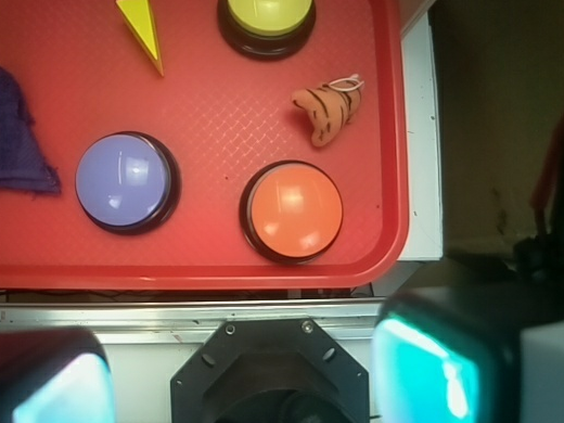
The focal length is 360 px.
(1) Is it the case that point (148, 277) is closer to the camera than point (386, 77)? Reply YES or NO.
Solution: YES
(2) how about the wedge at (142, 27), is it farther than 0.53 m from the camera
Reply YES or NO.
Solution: NO
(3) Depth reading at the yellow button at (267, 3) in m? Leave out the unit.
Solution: 0.28
